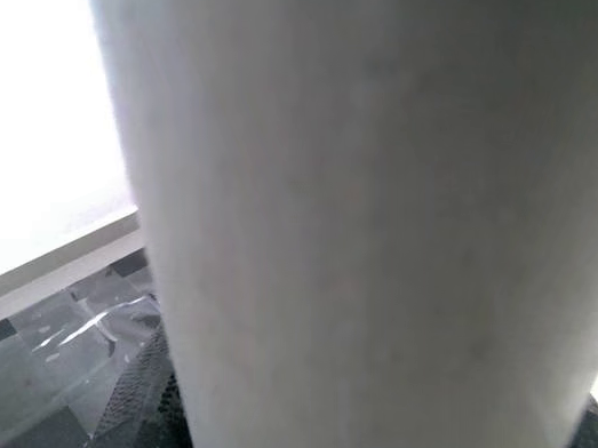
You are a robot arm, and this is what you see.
depth at point (337,111) ... 4.0 cm
depth of point (114,32) ... 4.4 cm
depth at the leg at (380,208) ... 4.3 cm
